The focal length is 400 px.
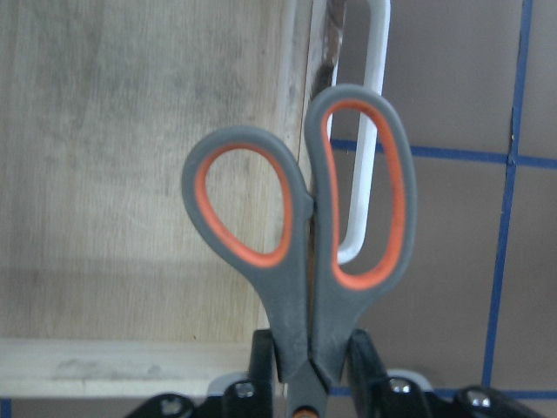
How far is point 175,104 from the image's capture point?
0.819ft

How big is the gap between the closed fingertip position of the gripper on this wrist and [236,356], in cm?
10.2

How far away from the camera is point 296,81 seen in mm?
233

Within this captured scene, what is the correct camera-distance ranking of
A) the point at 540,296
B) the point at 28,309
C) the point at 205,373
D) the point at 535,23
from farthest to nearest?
1. the point at 540,296
2. the point at 535,23
3. the point at 28,309
4. the point at 205,373

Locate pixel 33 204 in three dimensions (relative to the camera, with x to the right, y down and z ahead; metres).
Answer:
(-0.147, -0.004, 0.241)

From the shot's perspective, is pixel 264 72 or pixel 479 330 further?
pixel 479 330

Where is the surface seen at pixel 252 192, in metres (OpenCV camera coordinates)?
(-0.017, -0.011, 0.262)

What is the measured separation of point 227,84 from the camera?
0.255 metres

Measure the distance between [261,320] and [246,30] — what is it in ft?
0.600

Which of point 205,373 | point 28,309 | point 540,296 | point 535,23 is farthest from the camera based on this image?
point 540,296

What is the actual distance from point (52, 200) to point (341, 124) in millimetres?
250

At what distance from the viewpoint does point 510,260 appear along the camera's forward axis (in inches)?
16.12

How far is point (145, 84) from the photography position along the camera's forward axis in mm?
246

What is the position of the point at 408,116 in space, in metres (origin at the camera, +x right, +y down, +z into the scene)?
(0.123, -0.090, 0.385)

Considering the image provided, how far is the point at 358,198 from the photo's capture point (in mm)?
244

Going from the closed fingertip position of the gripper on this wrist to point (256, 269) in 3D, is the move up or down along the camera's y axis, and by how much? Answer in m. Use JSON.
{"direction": "up", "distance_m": 0.037}

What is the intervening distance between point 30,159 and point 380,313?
0.326 meters

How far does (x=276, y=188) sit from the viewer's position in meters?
0.257

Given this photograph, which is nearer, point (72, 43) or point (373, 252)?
point (72, 43)

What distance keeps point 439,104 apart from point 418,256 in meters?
0.148

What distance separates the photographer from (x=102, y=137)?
0.244 metres

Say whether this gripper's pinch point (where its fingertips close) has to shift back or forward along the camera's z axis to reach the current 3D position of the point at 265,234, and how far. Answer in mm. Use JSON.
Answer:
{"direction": "forward", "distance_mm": 100}

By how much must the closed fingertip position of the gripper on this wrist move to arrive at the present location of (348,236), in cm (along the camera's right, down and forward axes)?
(3.0, -4.2, 8.6)

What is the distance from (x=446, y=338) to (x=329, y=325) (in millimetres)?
321

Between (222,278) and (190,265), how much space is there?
22 mm

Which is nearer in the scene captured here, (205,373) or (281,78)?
(205,373)

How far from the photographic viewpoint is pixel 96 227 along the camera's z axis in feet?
0.814
